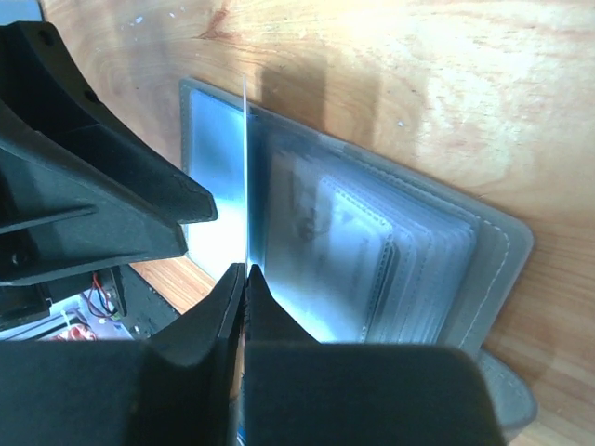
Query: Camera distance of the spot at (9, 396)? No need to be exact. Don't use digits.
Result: three centimetres
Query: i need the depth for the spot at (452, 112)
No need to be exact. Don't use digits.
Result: ten centimetres
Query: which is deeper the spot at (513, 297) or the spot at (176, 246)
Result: the spot at (176, 246)
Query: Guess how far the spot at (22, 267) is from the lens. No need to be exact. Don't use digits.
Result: fifteen centimetres
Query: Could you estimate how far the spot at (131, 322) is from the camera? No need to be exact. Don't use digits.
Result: forty-five centimetres
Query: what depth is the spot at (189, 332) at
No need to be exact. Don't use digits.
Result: eight centimetres
